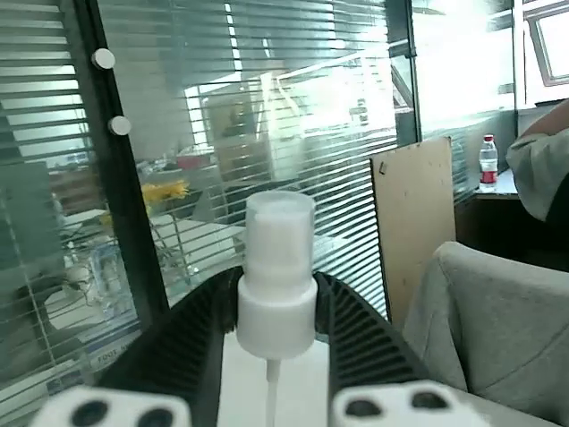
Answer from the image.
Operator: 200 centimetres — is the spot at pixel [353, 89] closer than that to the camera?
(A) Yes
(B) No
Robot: (A) Yes
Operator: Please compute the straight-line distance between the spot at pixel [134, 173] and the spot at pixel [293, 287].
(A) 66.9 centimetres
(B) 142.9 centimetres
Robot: (A) 66.9 centimetres
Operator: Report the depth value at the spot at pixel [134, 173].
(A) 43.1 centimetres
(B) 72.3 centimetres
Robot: (B) 72.3 centimetres
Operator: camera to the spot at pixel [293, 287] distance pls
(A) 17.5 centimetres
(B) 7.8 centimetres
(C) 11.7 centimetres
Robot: (C) 11.7 centimetres
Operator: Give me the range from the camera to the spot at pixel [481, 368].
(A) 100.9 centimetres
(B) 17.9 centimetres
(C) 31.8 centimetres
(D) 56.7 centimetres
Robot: (D) 56.7 centimetres
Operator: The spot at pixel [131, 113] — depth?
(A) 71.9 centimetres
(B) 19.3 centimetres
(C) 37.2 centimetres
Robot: (A) 71.9 centimetres
